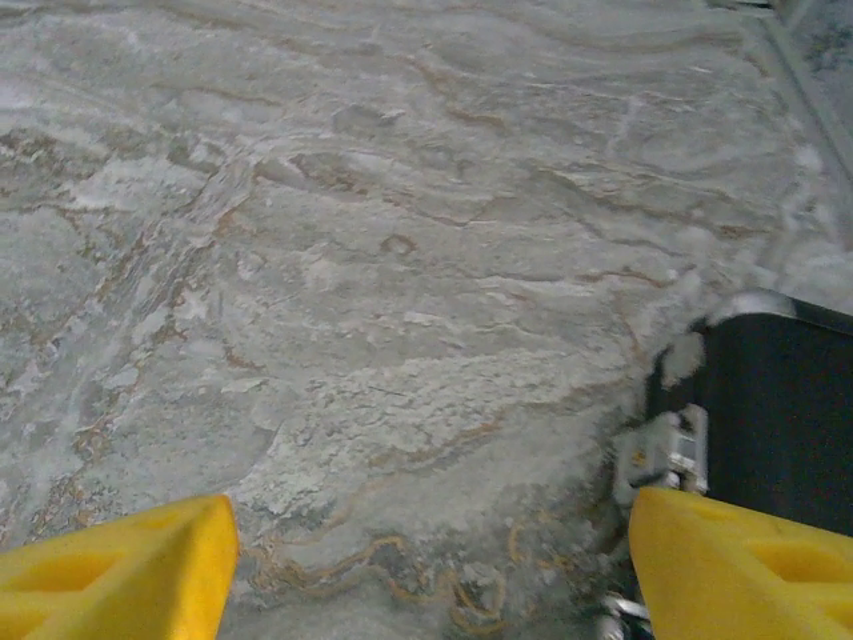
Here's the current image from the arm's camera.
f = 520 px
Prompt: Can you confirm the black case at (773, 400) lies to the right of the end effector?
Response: yes

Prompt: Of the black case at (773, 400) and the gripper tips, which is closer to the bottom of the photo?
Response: the gripper tips

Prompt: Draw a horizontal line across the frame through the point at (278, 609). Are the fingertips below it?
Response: no

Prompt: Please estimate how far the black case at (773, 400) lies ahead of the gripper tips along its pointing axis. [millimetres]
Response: 43

